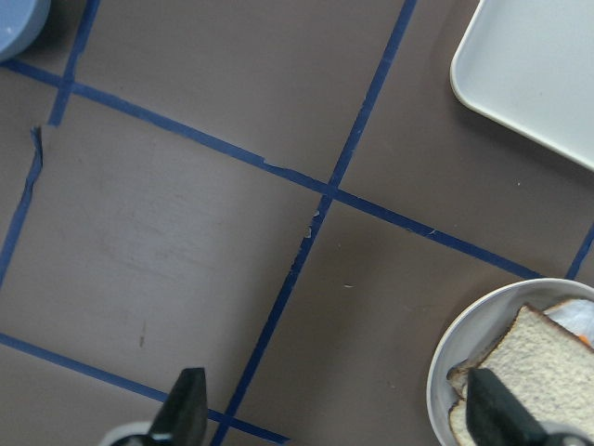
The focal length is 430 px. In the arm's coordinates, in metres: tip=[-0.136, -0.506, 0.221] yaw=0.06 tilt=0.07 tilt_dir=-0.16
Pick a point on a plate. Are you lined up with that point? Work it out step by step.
Plate: pixel (485, 320)
Spot straight below the gripper: (298, 256)
Error right in the image ≈ 0.172 m
Error up in the image ≈ -0.063 m
Image right, in the arm's axes = (cos(yaw), sin(yaw)) = (cos(0.06), sin(0.06)) = (0.998, 0.060)
Image up, in the arm's axes = (-sin(yaw), cos(yaw)) = (-0.060, 0.998)
Move = error right × image right + error up × image up = 0.172 × (0.998, 0.060) + (-0.063) × (-0.060, 0.998) = (0.175, -0.053) m
New position = tip + move = (-0.136, -0.506) + (0.175, -0.053) = (0.039, -0.559) m
Length of the move = √(0.175² + (-0.053)²) = 0.183 m
Lined up (within 0.02 m)? 0.183 ≥ 0.02, so no
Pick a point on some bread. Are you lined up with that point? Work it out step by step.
Bread: pixel (541, 361)
Spot straight below the gripper: (298, 256)
Error right in the image ≈ 0.214 m
Error up in the image ≈ -0.096 m
Image right, in the arm's axes = (cos(yaw), sin(yaw)) = (cos(0.06), sin(0.06)) = (0.998, 0.060)
Image up, in the arm's axes = (-sin(yaw), cos(yaw)) = (-0.060, 0.998)
Move = error right × image right + error up × image up = 0.214 × (0.998, 0.060) + (-0.096) × (-0.060, 0.998) = (0.219, -0.083) m
New position = tip + move = (-0.136, -0.506) + (0.219, -0.083) = (0.083, -0.589) m
Length of the move = √(0.219² + (-0.083)²) = 0.234 m
Lined up (within 0.02 m)? 0.234 ≥ 0.02, so no
